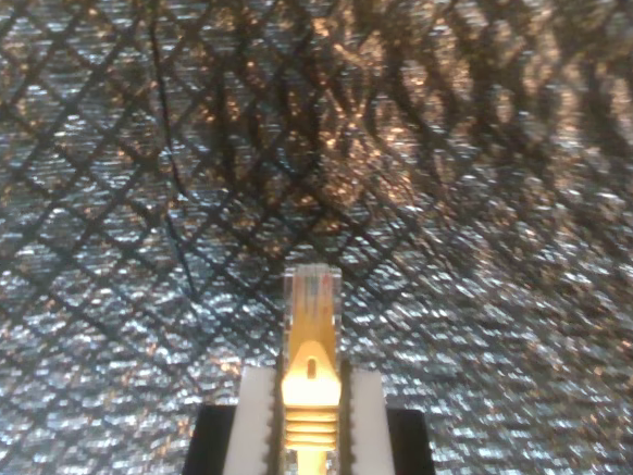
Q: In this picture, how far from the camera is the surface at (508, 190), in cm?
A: The camera is 14.9 centimetres from the surface at (508, 190).
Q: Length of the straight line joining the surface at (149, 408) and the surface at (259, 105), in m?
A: I get 0.074 metres.
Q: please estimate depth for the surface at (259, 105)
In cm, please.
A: Roughly 13.7 centimetres.
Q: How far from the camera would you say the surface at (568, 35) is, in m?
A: About 0.140 metres from the camera.
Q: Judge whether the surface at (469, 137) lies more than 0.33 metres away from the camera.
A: No.
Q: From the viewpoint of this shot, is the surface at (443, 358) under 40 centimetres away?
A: Yes.
